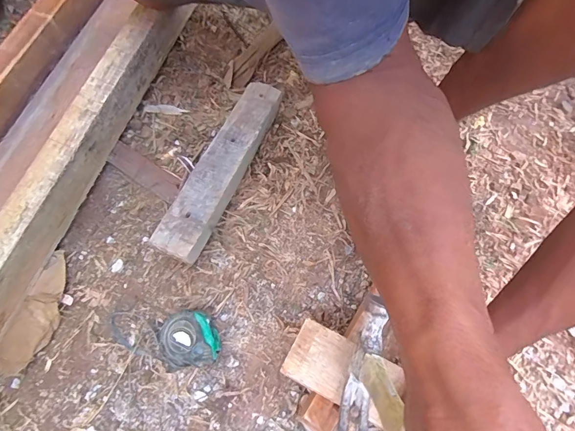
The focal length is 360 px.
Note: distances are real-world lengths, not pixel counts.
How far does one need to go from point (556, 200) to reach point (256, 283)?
439 millimetres

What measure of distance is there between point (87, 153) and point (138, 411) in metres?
0.323

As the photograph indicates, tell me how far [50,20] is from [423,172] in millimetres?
597

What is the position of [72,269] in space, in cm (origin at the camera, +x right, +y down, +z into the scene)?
(-28.3, 7.0, 47.2)

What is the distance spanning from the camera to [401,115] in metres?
0.201

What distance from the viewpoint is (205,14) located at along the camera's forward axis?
0.633m

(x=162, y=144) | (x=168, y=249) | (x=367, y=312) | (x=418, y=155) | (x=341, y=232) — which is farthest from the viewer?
(x=162, y=144)

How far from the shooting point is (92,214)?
0.508 metres

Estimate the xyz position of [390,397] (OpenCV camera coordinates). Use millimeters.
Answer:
(70, 123, 243)

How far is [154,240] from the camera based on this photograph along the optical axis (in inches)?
17.68

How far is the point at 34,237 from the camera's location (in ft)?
1.393

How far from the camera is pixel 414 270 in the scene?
149 millimetres

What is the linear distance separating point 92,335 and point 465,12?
1.681 feet

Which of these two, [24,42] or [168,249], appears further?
[24,42]

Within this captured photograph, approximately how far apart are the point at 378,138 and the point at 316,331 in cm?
23.1

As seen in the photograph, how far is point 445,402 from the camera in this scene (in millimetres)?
117

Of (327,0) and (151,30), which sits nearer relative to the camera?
(327,0)

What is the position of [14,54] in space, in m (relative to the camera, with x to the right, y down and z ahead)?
(-0.371, -0.219, 0.487)

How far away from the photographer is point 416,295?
0.143m

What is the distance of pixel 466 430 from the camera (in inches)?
4.31

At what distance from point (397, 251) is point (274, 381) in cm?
31.5

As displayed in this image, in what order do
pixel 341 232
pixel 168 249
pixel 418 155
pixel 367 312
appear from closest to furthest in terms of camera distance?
pixel 418 155 → pixel 367 312 → pixel 168 249 → pixel 341 232

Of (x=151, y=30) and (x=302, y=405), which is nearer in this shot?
(x=302, y=405)
